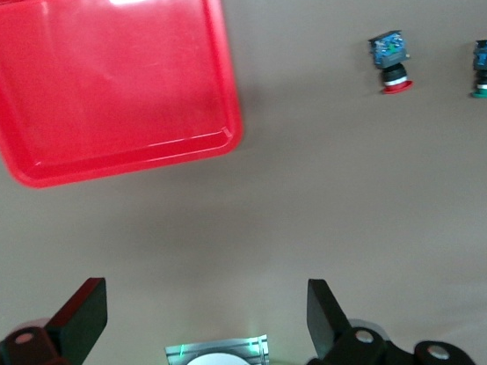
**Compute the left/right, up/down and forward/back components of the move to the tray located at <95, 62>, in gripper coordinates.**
16.8 centimeters to the left / 16.3 centimeters up / 30.1 centimeters forward

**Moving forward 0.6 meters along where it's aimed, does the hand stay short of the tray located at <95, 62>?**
No

